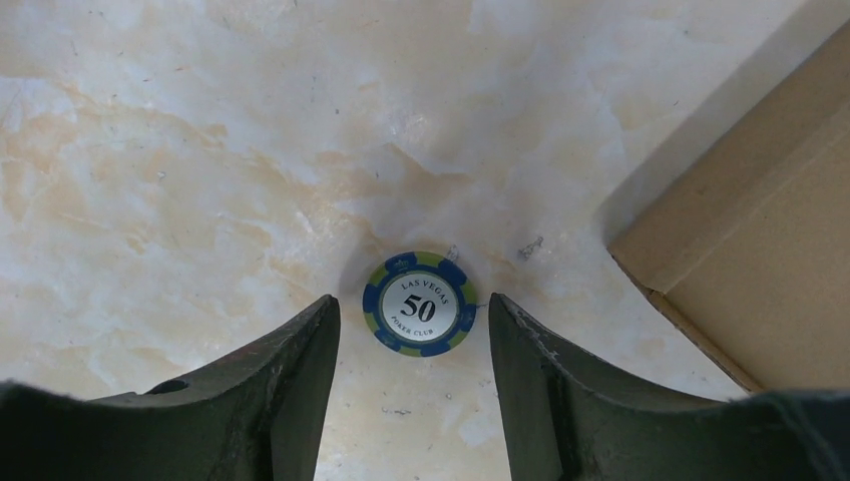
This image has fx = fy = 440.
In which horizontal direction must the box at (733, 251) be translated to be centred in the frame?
Left
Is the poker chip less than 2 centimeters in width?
No
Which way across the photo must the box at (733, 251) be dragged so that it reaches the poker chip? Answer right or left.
Left
